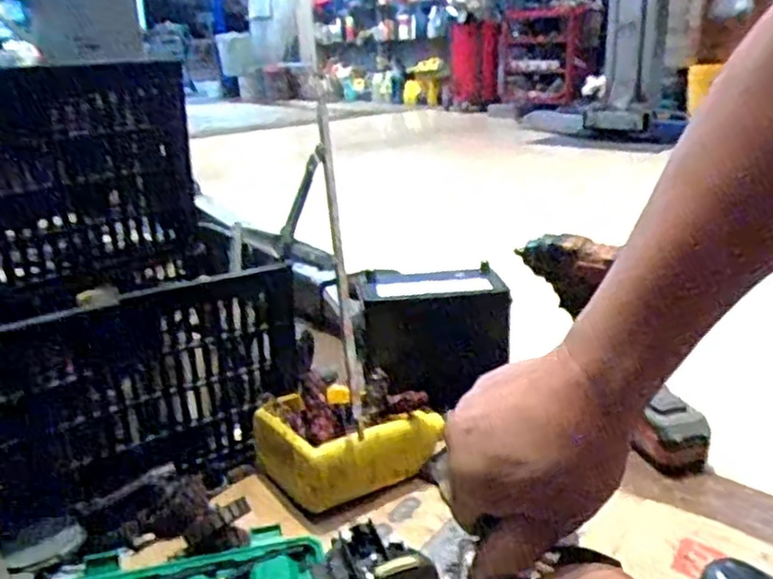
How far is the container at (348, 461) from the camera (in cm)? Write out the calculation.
Opposite edges: (252, 417), (440, 442)
True size ≈ 25.7 cm
Size in the image = √((440 − 252)² + (442 − 417)²) = 190 px
Focal length ≈ 710 px
Distance = focal length × true size / size in the image = 710 × 25.7 / 190 = 96.0 cm
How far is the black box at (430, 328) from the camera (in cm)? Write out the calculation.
Opposite edges: (363, 337), (509, 337)
True size ≈ 23.8 cm
Size in the image = 509 − 363 = 146 px
Distance = focal length × true size / size in the image = 710 × 23.8 / 146 = 115.7 cm
